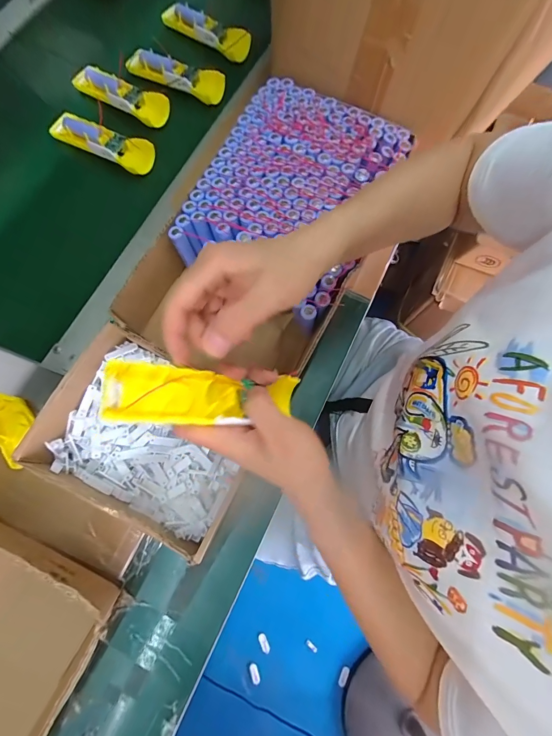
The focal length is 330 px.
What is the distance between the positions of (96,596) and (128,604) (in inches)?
2.82

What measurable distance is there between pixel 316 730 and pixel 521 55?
1.446 m

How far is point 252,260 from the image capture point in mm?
226

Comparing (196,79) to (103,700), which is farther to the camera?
(196,79)

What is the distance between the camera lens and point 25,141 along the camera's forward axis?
2.093ft

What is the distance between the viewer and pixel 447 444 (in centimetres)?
24.2

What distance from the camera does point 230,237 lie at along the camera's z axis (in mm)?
401

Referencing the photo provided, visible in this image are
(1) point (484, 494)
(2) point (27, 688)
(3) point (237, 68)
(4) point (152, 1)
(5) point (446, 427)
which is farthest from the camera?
(4) point (152, 1)

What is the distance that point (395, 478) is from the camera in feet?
0.905

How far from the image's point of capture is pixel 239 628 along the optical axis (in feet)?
3.249

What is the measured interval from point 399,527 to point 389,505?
19 millimetres

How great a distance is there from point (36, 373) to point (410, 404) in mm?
388

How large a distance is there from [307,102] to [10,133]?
0.579 metres

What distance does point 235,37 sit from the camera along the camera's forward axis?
538 millimetres

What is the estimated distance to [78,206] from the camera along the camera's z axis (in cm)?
73.4

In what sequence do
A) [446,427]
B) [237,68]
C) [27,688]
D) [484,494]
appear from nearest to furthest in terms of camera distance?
1. [484,494]
2. [446,427]
3. [27,688]
4. [237,68]

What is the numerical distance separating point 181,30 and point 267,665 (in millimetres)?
1497

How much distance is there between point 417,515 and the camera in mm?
241

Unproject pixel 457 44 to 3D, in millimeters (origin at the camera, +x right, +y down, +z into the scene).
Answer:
(226, -403, 410)

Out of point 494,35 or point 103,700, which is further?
point 494,35

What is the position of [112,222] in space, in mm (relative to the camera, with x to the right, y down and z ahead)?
(-385, -343, 779)

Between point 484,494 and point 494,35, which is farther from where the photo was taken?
point 494,35

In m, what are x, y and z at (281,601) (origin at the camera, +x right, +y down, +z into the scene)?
(0.018, 0.737, 1.041)
